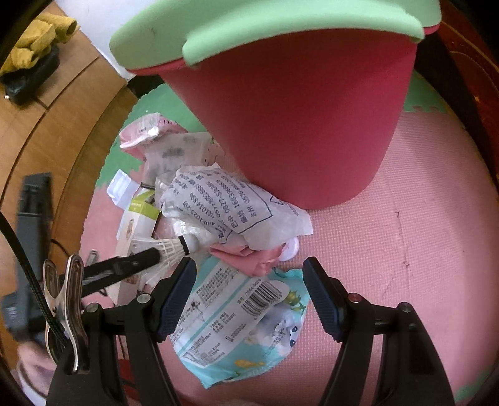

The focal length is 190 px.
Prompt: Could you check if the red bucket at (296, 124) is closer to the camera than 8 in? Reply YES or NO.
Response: YES

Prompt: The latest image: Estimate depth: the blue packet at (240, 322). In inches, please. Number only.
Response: 6.7

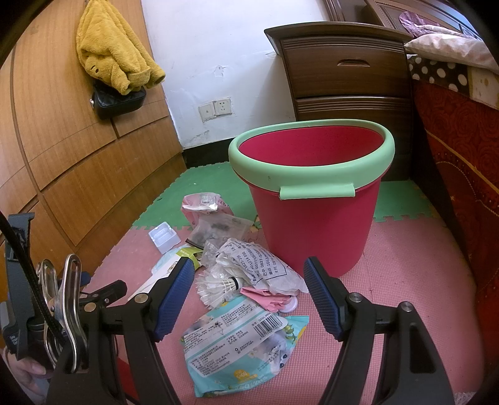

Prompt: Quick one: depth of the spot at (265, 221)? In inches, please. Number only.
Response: 11.5

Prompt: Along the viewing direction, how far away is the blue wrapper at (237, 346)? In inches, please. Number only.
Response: 8.8

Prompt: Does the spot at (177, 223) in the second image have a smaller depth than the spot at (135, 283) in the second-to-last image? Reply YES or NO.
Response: NO

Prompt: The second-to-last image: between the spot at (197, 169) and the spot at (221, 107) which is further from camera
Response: spot at (197, 169)

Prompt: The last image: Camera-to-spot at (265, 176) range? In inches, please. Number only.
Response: 7.9

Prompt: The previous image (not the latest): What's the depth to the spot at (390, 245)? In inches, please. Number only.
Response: 7.5

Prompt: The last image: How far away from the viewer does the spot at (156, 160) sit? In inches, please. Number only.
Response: 33.0

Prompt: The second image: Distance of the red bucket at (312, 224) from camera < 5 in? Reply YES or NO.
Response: NO

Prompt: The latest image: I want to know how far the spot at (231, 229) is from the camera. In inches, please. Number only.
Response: 18.2

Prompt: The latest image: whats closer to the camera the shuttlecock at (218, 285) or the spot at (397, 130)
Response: shuttlecock at (218, 285)

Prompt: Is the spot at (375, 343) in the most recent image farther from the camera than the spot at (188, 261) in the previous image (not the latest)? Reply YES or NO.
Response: YES

